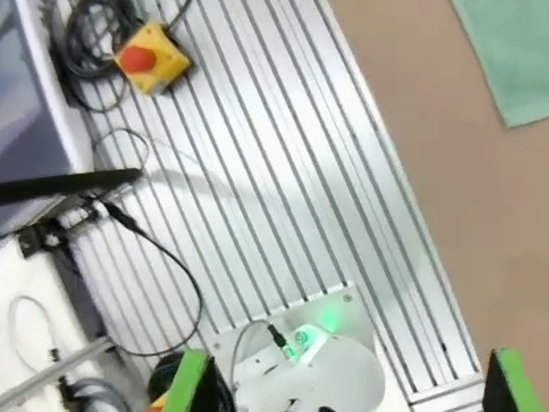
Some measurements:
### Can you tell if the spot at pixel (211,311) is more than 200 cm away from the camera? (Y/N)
N

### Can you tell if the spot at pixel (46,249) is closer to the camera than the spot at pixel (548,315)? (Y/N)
N

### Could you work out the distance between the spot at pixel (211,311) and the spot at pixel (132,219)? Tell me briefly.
~18.6 cm

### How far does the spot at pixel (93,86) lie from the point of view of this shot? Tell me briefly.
72.1 cm or so.

